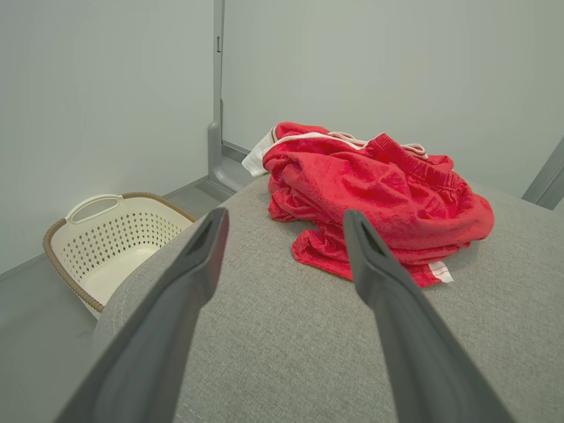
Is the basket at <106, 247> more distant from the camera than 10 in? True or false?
True.
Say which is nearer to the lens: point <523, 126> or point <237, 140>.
Point <523, 126> is nearer the lens.
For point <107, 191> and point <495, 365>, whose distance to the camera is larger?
Farther: point <107, 191>
